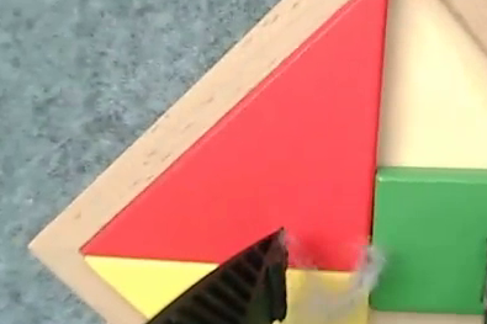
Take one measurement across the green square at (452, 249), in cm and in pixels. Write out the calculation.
Real size ≈ 3.4 cm
Endpoints: (450, 313), (455, 169)
Size in the image = √((455 − 450)² + (313 − 169)²) = 144 px
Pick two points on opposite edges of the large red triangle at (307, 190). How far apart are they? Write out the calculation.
Real size ≈ 4.2 cm
Endpoints: (232, 108), (360, 247)
Size in the image = √((360 − 232)² + (247 − 108)²) = 189 px
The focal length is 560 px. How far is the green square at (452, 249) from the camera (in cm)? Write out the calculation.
Depth = focal length × real size ÷ size in the image = 560 × 3.4 ÷ 144 = 13.2 cm
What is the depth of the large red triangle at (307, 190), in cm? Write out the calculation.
Depth = focal length × real size ÷ size in the image = 560 × 4.2 ÷ 189 = 12.4 cm
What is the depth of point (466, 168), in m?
0.127
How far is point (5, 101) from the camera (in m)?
0.132
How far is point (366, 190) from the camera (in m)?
0.122
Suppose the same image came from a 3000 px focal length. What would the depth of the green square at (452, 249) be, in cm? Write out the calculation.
Depth = focal length × real size ÷ size in the image = 3000 × 3.4 ÷ 144 = 70.8 cm
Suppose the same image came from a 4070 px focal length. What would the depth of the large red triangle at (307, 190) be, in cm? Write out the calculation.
Depth = focal length × real size ÷ size in the image = 4070 × 4.2 ÷ 189 = 90.4 cm
